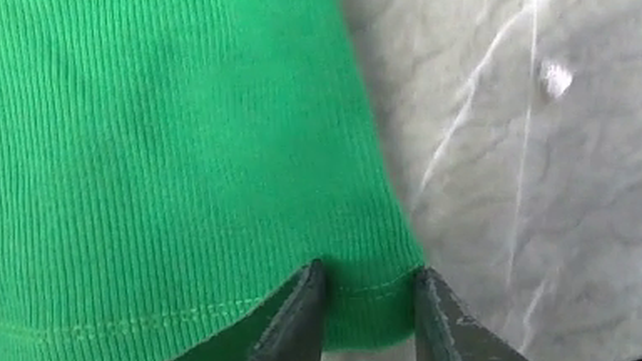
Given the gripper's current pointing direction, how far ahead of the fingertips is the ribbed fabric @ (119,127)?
2.0 centimetres

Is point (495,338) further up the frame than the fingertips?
no

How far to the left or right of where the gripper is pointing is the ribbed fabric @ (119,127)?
left by 5.3 centimetres

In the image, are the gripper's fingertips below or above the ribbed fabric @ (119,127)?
below

